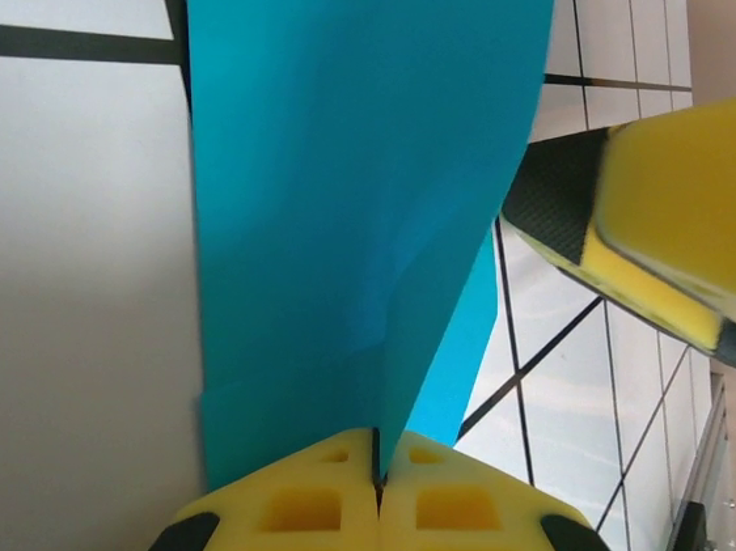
Measure the straight-line distance from point (210, 126) to point (55, 81). [cm] Answer: around 2.4 centimeters
please estimate depth for point (654, 304)
[cm] Answer: around 11.4 centimeters
I'm wondering how far point (73, 190) is from point (586, 9). [cm] Answer: around 24.5 centimeters
Point (654, 304) and point (46, 28): distance (cm)? Answer: around 12.3 centimeters
